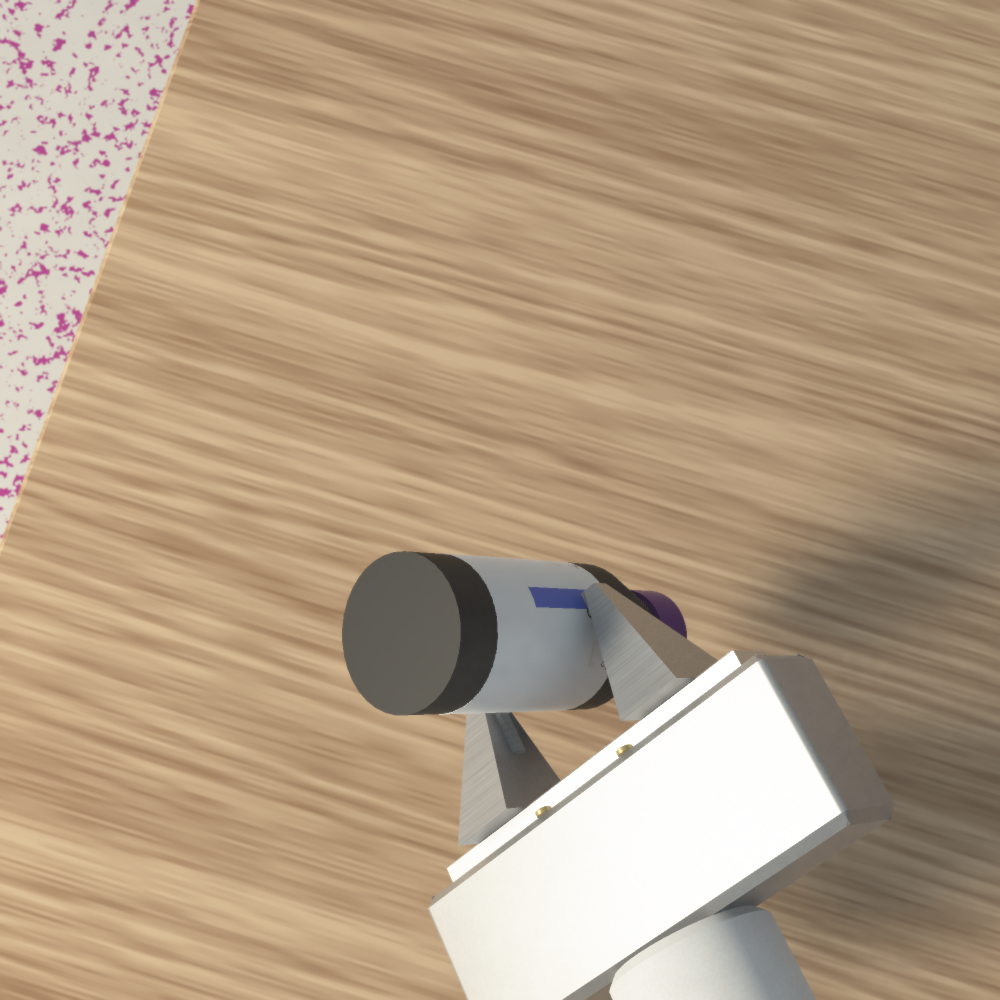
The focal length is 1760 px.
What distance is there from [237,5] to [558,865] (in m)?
0.339

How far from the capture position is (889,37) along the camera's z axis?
0.644 metres

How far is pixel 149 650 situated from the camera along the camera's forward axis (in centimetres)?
60.0

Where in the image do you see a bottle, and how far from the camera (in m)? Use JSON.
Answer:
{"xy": [481, 634], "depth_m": 0.469}

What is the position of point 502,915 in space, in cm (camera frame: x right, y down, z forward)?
(0.1, 11.9, 50.3)

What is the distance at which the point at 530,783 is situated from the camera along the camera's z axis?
1.695 ft

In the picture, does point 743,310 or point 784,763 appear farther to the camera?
point 743,310

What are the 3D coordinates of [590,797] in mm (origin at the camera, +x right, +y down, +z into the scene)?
(25, 82, 486)

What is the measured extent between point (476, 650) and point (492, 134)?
24.0cm

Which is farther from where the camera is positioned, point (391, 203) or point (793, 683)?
point (391, 203)

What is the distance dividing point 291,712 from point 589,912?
0.154 meters

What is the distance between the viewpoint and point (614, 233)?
629mm

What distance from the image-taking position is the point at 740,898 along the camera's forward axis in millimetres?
458

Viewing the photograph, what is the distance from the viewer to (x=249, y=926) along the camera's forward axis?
1.916 feet

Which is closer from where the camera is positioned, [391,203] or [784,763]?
[784,763]

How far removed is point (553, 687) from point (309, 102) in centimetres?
25.4

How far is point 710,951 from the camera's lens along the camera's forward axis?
0.453 metres

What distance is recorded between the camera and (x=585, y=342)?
622 mm
